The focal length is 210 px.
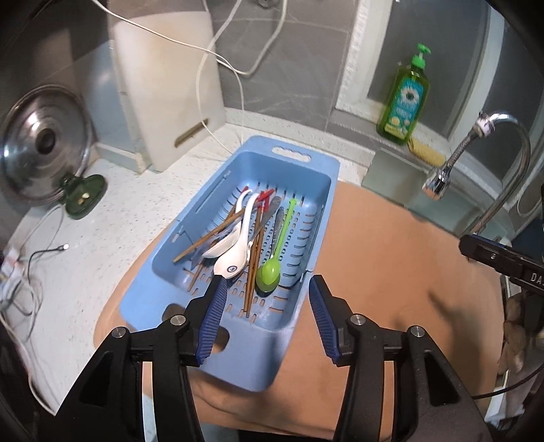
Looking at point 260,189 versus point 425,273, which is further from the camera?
point 260,189

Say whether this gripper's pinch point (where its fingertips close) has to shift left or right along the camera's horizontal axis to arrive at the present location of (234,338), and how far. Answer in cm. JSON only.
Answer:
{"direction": "left", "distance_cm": 3.2}

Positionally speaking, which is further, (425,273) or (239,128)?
(239,128)

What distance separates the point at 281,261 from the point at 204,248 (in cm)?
11.7

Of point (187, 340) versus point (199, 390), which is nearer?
point (187, 340)

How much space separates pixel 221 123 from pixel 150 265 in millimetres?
489

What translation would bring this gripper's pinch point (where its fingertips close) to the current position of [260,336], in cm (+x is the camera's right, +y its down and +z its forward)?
(-0.7, 7.1, 5.0)

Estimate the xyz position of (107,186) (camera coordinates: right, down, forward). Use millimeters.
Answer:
(-384, -94, 386)

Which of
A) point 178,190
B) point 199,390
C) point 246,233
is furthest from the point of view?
point 178,190

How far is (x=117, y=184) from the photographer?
39.2 cm

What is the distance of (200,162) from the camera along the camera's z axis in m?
0.451

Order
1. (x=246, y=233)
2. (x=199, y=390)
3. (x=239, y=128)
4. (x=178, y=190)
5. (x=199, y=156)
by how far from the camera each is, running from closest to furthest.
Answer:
(x=199, y=390)
(x=246, y=233)
(x=178, y=190)
(x=199, y=156)
(x=239, y=128)

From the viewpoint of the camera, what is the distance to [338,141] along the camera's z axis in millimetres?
489

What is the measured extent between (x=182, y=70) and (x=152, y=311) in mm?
470

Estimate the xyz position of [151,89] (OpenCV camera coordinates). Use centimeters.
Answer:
(-23.1, -27.0, 30.2)

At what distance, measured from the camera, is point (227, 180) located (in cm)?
34.2

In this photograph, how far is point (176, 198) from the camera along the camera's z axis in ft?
1.246

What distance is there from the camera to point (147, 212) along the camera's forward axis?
0.354 m

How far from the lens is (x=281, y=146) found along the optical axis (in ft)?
1.245

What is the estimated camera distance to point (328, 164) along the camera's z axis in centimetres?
35.6

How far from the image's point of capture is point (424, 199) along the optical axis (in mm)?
394

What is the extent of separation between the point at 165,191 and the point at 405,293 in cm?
48.1

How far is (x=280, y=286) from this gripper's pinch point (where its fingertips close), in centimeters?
16.7

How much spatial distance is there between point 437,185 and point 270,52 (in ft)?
1.537

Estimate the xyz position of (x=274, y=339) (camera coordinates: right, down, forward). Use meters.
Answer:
(0.006, 0.108, 0.179)

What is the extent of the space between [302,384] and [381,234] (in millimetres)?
275

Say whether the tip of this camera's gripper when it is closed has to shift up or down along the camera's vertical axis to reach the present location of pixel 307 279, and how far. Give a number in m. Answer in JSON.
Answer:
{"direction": "down", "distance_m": 0.023}
